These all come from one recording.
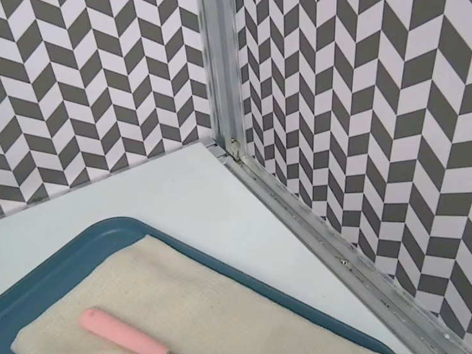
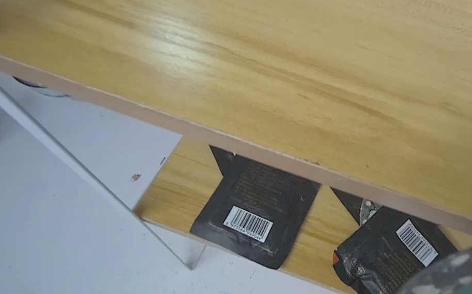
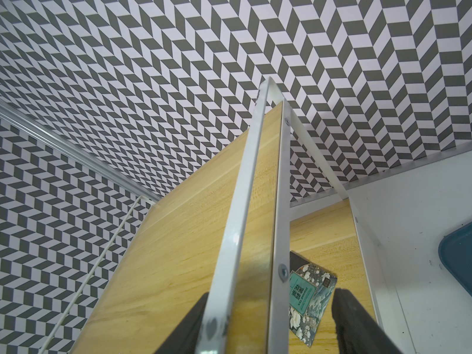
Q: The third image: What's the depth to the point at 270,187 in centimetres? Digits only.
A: 12.9
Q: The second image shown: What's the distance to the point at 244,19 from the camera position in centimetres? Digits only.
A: 15.5
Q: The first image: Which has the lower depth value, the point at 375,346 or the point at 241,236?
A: point at 375,346
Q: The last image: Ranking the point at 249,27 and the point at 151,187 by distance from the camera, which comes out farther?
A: point at 151,187
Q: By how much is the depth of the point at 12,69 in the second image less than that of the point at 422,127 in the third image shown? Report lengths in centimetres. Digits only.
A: 18.0
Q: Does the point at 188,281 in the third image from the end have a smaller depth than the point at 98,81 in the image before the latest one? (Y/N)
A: N.
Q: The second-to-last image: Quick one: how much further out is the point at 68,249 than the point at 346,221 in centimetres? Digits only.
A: 21.6
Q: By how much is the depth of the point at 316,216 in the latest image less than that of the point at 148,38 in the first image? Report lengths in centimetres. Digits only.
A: 20.9
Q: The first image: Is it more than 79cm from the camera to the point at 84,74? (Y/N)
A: N.
